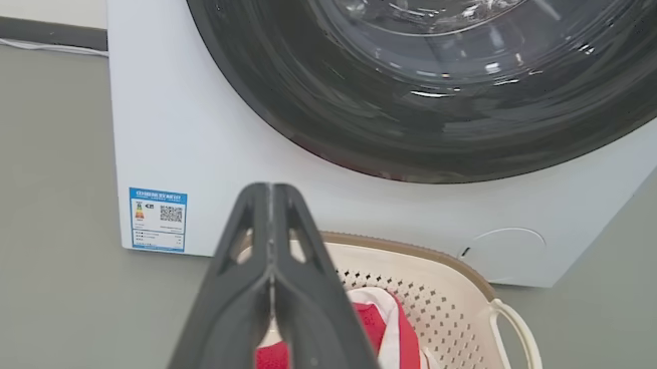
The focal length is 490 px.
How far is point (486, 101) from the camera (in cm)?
47.7
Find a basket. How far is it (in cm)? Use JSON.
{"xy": [442, 292], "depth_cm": 55.3}
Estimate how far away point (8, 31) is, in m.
1.081
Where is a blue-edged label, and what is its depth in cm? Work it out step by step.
Pixel: (156, 204)
Endpoints: (131, 218), (185, 222)
Apparent size = sqrt((185 - 131)^2 + (222 - 218)^2) = 54 px
Actual size: about 6.6 cm
Depth = focal length * actual size / apparent size = 490 * 6.6 / 54 = 59.9 cm
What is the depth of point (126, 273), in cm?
63.7
